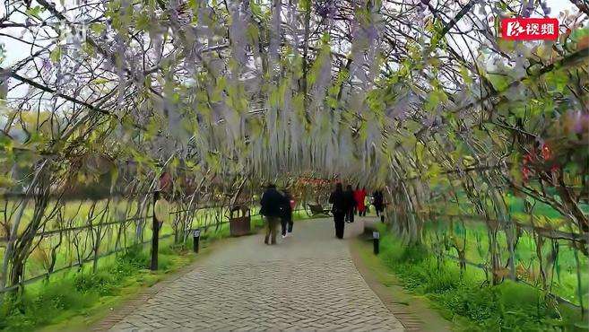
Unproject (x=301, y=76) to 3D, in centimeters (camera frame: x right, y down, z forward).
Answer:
(6, -80, 465)

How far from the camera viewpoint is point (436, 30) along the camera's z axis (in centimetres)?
381

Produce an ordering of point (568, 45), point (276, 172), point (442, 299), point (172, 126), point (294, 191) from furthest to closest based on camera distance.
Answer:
point (294, 191)
point (276, 172)
point (442, 299)
point (172, 126)
point (568, 45)

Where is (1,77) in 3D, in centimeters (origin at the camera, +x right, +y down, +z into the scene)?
(-239, -72, 421)

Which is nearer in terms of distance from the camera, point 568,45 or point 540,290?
point 568,45

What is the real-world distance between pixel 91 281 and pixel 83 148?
1.84m

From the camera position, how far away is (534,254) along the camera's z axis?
4.80 metres

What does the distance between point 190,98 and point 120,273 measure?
13.2 ft

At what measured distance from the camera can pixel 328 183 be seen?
1195 inches

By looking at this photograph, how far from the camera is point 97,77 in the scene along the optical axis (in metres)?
5.81

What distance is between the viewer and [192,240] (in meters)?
12.8

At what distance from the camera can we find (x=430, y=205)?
8.52 m

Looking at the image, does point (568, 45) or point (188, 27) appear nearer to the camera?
point (568, 45)

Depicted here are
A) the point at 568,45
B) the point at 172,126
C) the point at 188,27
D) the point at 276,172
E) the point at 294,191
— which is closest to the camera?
the point at 568,45

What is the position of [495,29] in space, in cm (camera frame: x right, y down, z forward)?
(153, -104, 392)

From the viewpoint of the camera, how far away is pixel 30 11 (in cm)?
394

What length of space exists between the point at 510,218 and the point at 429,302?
135cm

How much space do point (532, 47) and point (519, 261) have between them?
247 cm

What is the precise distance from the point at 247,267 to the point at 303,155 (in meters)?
5.51

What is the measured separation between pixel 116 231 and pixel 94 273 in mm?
1440

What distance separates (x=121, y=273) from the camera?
7629mm

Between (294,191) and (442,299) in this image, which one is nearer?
(442,299)

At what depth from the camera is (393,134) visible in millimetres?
6402
